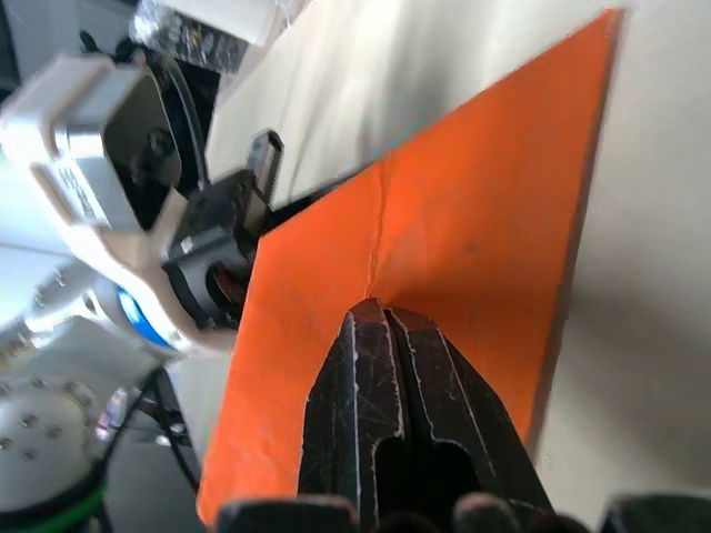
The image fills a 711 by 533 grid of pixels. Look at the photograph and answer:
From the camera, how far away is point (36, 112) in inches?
4.40

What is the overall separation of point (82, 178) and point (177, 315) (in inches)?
2.32

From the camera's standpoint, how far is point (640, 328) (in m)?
0.092

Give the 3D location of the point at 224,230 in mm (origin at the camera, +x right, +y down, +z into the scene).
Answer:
(-42, -11, 140)

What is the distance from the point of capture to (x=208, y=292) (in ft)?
0.508

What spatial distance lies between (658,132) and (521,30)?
0.058 m

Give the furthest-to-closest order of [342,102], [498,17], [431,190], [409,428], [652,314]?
[342,102] → [498,17] → [431,190] → [652,314] → [409,428]

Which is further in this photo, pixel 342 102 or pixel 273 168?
pixel 342 102

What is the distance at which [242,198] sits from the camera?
0.153 m

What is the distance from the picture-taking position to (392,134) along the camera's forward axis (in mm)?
200

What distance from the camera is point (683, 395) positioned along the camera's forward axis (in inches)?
3.36

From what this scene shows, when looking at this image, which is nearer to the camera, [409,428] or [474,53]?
[409,428]

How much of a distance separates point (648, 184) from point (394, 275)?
6.1cm

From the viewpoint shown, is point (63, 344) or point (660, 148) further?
point (63, 344)

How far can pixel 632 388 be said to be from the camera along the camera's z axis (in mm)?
91

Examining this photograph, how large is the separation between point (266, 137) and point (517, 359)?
14.5 cm

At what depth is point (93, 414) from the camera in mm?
190

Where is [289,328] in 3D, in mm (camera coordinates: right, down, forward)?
(-19, 18, 125)

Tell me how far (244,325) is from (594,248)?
0.097 metres

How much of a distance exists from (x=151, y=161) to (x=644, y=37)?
0.141 m

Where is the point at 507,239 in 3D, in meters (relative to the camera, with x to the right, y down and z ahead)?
(0.035, -0.006, 0.100)

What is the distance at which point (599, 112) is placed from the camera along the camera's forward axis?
0.334 ft

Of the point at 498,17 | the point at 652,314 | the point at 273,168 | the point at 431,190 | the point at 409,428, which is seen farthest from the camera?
the point at 273,168
